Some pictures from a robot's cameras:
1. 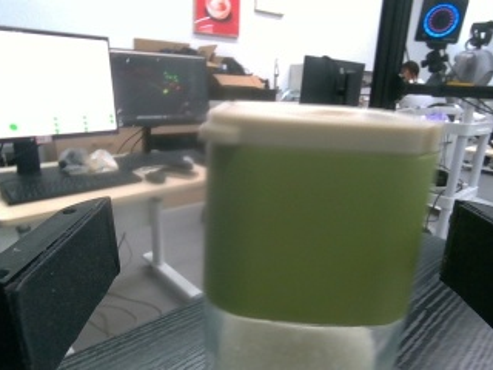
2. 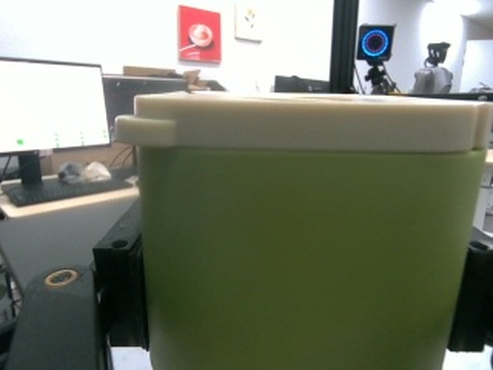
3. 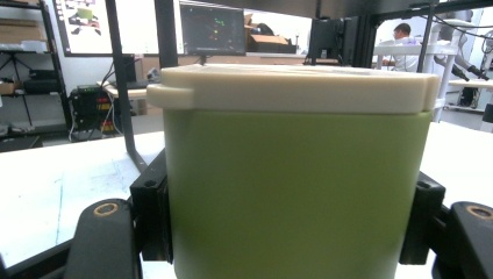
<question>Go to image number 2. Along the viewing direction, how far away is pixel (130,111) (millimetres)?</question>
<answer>1644 millimeters</answer>
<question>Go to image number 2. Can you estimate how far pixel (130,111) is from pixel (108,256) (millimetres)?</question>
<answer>1705 millimeters</answer>
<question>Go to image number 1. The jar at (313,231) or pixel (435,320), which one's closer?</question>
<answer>The jar at (313,231)</answer>
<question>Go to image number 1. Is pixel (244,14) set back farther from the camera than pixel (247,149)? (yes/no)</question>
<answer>Yes</answer>
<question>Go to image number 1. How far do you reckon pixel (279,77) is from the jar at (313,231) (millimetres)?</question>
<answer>3553 millimeters</answer>
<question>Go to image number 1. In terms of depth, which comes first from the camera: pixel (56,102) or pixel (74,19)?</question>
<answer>Pixel (56,102)</answer>
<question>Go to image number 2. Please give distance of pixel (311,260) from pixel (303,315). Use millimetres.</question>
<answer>11 millimeters</answer>
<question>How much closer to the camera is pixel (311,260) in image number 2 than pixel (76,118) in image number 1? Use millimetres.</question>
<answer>1153 millimeters</answer>
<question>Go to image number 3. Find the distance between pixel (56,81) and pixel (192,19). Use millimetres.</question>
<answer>1637 millimeters</answer>
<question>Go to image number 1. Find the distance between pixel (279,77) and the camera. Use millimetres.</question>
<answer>3439 millimeters</answer>
